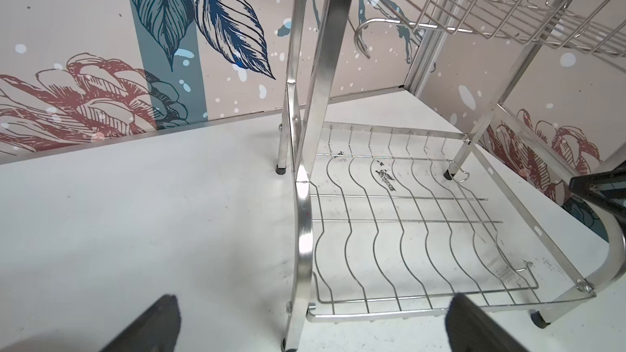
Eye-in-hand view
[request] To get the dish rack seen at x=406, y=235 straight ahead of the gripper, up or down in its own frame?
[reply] Shift down.
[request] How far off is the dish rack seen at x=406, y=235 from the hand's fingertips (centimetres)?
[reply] The dish rack seen at x=406, y=235 is 33.4 centimetres away.
